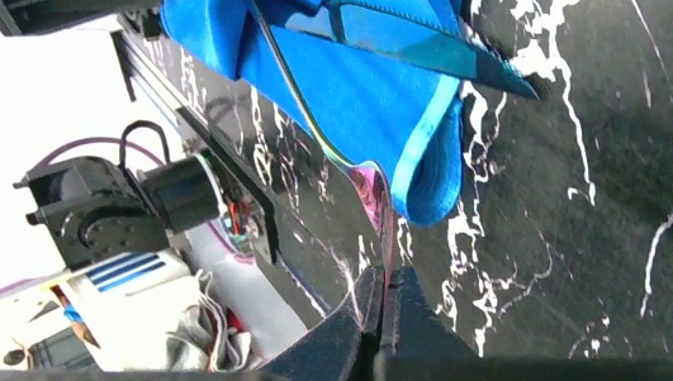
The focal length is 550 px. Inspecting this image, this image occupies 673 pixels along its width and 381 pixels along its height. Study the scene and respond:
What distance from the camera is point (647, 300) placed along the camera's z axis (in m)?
0.155

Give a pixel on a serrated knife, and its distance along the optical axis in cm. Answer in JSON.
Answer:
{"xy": [423, 42], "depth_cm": 19.4}

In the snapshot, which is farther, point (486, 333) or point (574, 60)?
point (486, 333)

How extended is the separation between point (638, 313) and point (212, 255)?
2.052 ft

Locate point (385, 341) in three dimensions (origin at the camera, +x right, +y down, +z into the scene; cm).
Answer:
(0.8, 2.5, 8.9)

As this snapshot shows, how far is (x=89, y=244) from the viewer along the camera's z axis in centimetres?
45.5

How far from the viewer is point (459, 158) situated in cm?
21.0

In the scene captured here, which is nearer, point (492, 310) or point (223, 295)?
point (492, 310)

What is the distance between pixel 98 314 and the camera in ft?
2.574

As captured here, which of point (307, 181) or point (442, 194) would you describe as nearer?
point (442, 194)

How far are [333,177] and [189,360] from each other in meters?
0.501

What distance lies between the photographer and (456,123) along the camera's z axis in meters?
0.201

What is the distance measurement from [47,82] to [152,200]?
12.04 inches

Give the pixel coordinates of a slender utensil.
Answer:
(297, 93)

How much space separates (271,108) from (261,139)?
43mm

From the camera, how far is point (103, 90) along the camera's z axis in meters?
0.736

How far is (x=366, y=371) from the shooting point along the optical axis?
77 mm

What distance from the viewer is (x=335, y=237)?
0.354 metres

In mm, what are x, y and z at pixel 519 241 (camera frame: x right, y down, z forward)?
(69, 19, 199)
